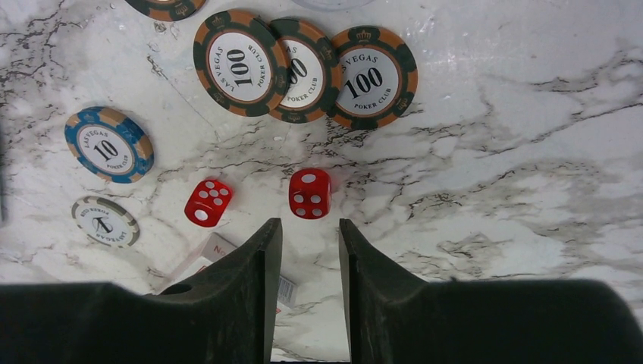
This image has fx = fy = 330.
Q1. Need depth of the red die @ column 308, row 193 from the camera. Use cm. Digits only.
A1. 15.0

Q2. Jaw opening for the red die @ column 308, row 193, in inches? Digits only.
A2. 0.7

